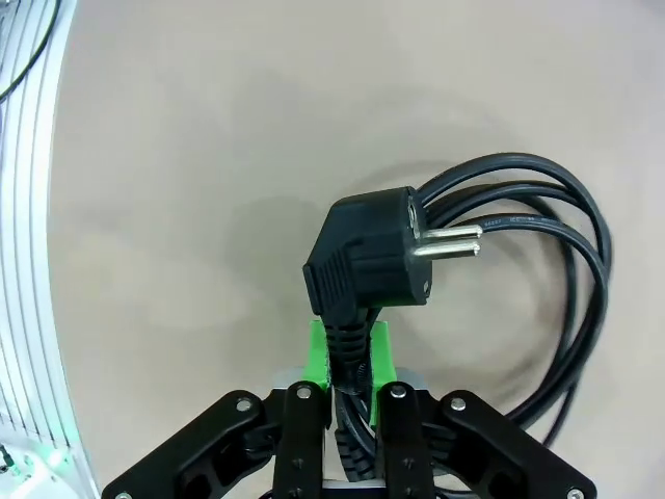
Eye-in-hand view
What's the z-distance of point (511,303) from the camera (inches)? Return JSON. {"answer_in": 6.9}
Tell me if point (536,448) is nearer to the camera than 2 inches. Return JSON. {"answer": false}
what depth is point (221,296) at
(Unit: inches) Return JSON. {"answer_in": 6.9}
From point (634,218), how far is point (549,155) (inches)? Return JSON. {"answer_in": 2.8}
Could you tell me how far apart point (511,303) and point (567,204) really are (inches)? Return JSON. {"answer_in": 2.4}
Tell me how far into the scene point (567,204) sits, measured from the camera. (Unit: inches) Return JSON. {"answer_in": 6.6}
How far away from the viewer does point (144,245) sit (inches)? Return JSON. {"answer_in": 6.8}
